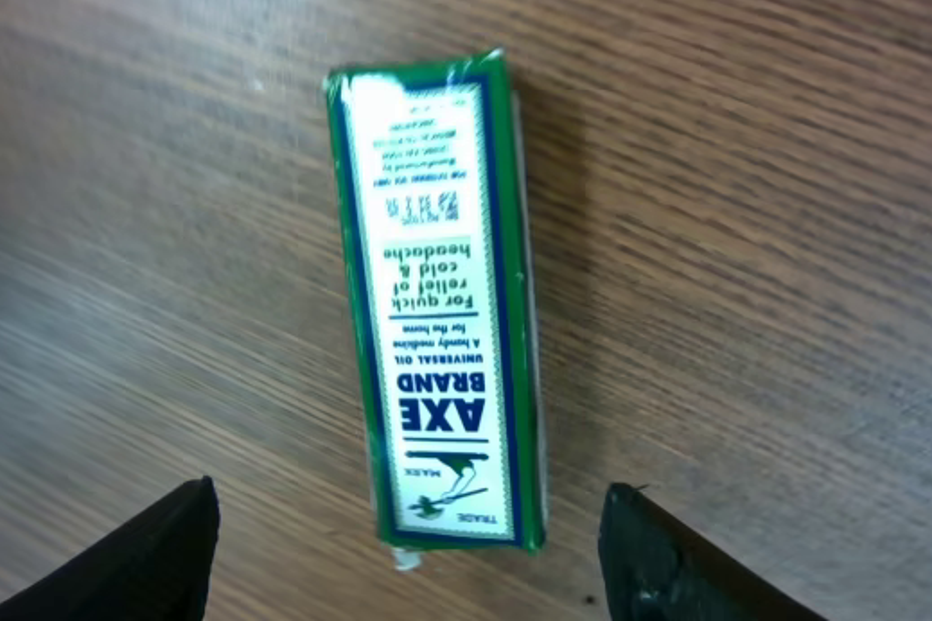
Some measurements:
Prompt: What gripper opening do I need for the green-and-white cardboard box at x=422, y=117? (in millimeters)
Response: My estimate is 33 millimeters.

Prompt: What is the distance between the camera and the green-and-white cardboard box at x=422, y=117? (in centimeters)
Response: That's 9.7 centimeters.

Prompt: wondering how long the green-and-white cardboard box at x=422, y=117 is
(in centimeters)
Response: Roughly 9.1 centimeters at its longest.

